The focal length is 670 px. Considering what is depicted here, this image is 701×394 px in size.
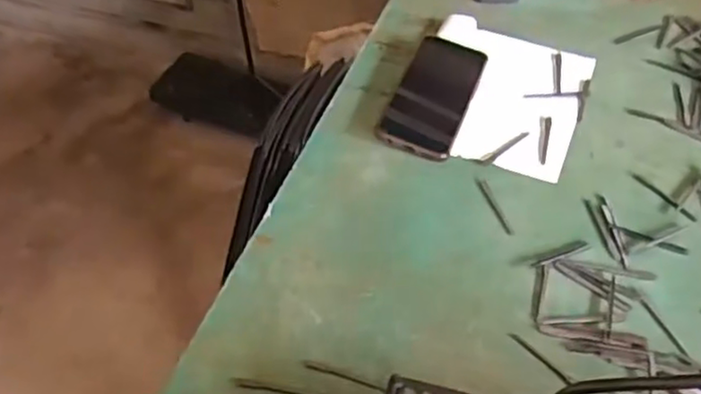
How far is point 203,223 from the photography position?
53.81 inches

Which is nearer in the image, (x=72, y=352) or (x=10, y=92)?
(x=72, y=352)

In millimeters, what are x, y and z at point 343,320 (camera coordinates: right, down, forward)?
(-5, 97, 529)

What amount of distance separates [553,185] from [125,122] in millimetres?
1231

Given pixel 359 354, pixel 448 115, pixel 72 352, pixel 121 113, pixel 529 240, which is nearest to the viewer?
pixel 359 354

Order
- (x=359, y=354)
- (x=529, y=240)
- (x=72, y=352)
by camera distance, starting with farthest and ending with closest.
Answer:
(x=72, y=352)
(x=529, y=240)
(x=359, y=354)

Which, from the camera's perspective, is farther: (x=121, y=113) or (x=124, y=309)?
(x=121, y=113)

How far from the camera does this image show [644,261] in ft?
1.849

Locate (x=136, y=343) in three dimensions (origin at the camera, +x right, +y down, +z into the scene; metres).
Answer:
(-0.381, 0.261, 1.200)

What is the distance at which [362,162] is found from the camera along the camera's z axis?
0.638 m

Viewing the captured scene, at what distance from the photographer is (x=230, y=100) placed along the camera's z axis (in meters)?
1.557

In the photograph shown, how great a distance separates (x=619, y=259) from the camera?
0.566 metres

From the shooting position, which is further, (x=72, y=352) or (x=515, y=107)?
(x=72, y=352)

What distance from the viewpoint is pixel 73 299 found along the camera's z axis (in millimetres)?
1250

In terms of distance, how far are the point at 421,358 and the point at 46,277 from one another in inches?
39.95

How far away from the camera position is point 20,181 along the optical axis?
4.862ft

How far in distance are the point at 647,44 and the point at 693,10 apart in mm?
93

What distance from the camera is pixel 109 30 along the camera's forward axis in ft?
5.643

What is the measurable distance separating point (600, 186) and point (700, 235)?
0.307ft

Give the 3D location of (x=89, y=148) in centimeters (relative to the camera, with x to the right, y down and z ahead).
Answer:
(-60.3, -11.3, 155.4)

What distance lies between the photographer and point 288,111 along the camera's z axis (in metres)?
0.693

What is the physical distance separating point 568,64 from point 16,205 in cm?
118.2

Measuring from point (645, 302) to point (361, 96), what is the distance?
0.339 m
